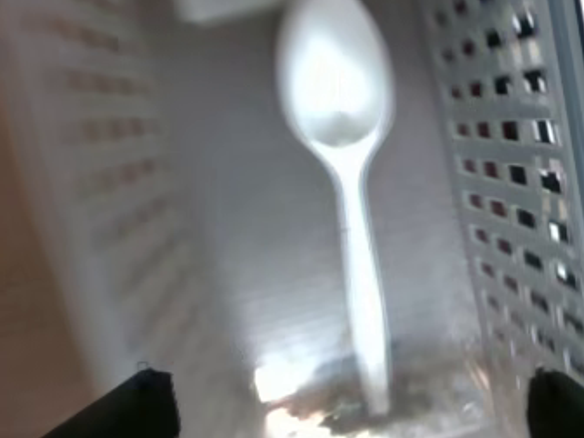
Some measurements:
what's the real distance the spot at <405, 159> to the spot at <25, 66>
No need to be exact. -> Roughly 14 cm.
Compute the norm of the vector from the spot at <110, 265> to the spot at <306, 430>. No need to be exact. -> Roughly 10 cm.
Straight-line distance, the spot at <216, 7> to the spot at <508, 228>? No need to be exact. -> Roughly 13 cm.
Compare the spot at <306, 430> with the spot at <508, 228>: which one is closer to the camera? -> The spot at <508, 228>.
